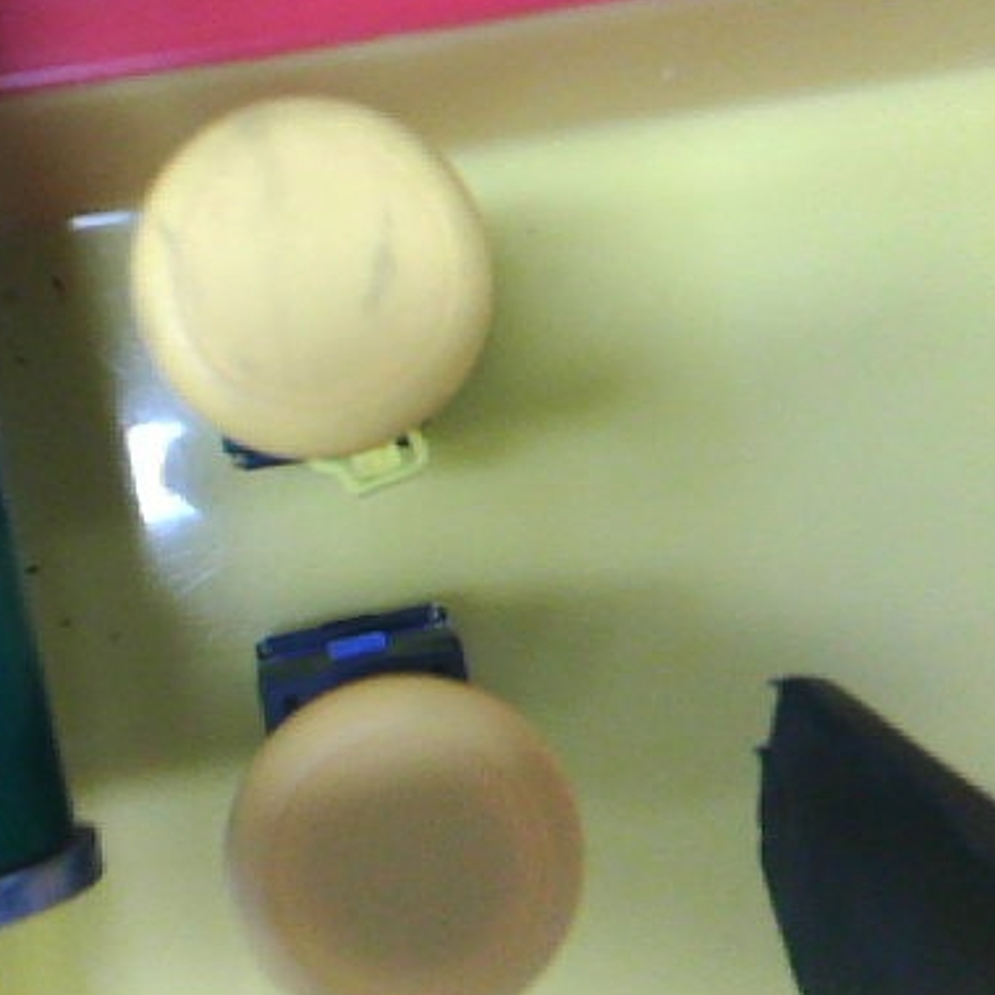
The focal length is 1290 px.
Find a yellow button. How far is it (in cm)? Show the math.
Pixel: (312, 260)
Endpoints: (230, 117), (391, 438)
Span in pixels = √((391 - 230)² + (438 - 117)²) = 359 px
True span ≈ 3.8 cm
Depth = focal length × true span / span in pixels = 1290 × 3.8 / 359 = 13.7 cm
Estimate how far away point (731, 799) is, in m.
0.21
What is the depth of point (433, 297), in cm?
13.7
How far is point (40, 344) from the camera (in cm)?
20.8
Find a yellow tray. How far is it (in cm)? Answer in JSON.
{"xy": [841, 396], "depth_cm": 21.8}
